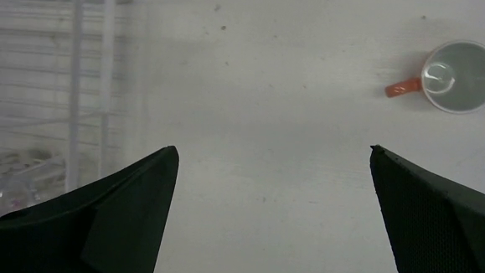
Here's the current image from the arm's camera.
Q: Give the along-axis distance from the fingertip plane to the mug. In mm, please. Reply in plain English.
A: Moving straight along its axis, the tool tip reaches the level of the mug after 172 millimeters.
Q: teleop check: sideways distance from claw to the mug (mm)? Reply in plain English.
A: Measured sideways from the fingers, the position of the mug is 207 millimeters right.
